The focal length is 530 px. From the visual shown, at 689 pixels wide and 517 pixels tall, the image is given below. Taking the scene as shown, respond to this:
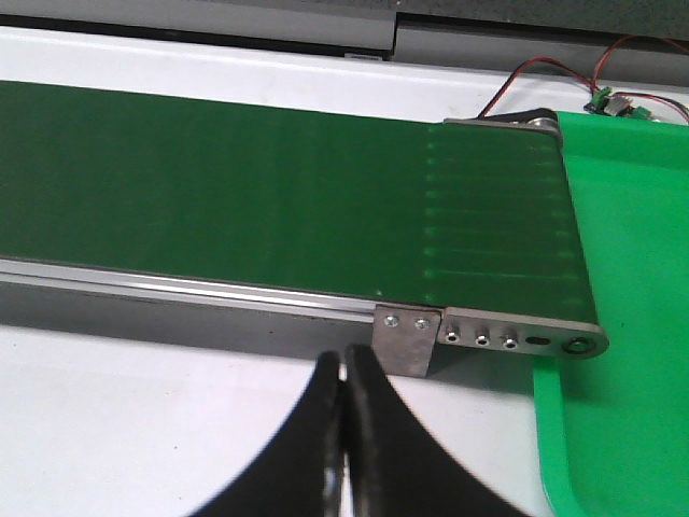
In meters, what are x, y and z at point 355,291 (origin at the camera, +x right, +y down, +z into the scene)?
(0.008, 0.023, 0.271)

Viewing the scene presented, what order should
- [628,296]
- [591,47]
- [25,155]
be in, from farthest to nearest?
[591,47] → [628,296] → [25,155]

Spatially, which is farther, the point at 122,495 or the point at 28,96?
the point at 28,96

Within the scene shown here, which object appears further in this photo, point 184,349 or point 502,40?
point 502,40

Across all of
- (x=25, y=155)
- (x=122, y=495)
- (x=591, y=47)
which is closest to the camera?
(x=122, y=495)

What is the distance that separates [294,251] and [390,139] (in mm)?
111

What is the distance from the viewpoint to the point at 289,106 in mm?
481

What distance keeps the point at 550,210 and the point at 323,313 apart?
146 mm

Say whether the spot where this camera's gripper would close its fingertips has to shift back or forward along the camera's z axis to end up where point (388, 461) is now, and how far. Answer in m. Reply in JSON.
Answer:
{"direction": "back", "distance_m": 0.045}

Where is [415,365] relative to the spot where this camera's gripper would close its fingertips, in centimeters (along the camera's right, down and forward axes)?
(4.0, 3.7, 18.9)

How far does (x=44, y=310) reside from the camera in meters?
0.340

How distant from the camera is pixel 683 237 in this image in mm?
386

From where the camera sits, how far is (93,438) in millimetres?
290

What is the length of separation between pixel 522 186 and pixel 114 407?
270 millimetres

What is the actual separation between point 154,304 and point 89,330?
0.040m

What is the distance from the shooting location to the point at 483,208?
309 millimetres

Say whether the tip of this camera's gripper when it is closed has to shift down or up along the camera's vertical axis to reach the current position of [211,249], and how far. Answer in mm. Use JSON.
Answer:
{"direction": "up", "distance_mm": 30}

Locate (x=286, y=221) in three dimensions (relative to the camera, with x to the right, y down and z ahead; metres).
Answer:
(-0.031, -0.014, 0.300)

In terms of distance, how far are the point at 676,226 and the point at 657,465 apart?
0.617 feet

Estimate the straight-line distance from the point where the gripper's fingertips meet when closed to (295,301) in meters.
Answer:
0.159

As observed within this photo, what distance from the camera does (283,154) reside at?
335 mm

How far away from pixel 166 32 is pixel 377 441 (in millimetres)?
559

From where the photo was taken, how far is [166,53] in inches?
20.82

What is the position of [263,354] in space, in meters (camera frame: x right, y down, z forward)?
(-0.048, 0.067, 0.324)

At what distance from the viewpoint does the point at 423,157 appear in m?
0.336

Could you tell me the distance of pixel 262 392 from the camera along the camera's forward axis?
31.0 cm
